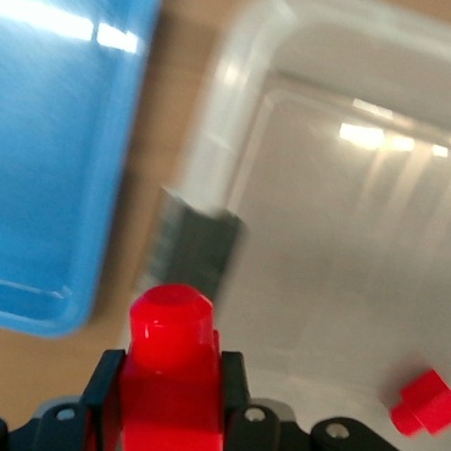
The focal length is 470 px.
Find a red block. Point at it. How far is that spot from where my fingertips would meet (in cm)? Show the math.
Where the fingertips would meet: at (171, 397), depth ≈ 16.4 cm
Red block: at (171, 377), depth ≈ 13.9 cm
Forward = object depth − fingertip depth = 13.9 − 16.4 = -2.5 cm
Right of the fingertips ≈ 0.1 cm
Down from the fingertips ≈ -1.5 cm
Distance = √(forward² + right² + down²) = √((-2.5)² + 0.1² + (-1.5)²) = 2.9 cm
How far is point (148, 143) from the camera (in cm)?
36.0
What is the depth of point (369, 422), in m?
0.419
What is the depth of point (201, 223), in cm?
19.8
